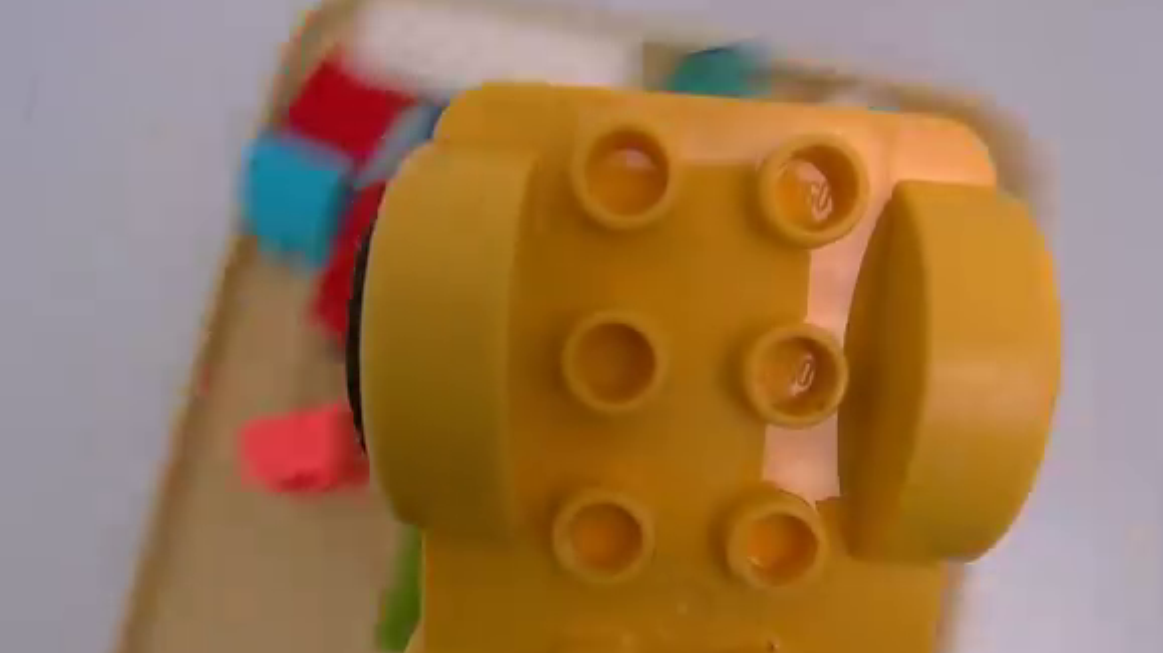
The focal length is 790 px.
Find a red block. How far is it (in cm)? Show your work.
Position in the image: (336, 111)
Edges: (331, 144), (364, 80)
Size in pixels = √((364 − 331)² + (144 − 80)²) = 72 px
Actual size ≈ 2.4 cm
Distance = focal length × actual size ÷ size in pixels = 790 × 2.4 ÷ 72 = 26.3 cm
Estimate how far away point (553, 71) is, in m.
0.26
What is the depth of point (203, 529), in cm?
26.8
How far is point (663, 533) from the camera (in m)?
0.07
